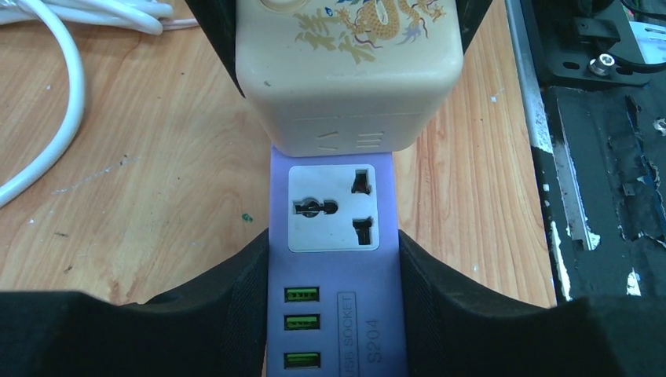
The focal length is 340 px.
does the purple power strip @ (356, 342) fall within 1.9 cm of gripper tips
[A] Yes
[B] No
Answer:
[B]
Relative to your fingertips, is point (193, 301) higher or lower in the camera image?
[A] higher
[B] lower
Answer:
[B]
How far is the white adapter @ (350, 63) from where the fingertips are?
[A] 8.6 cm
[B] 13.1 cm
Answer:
[A]
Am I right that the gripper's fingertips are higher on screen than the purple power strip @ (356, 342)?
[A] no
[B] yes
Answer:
[B]
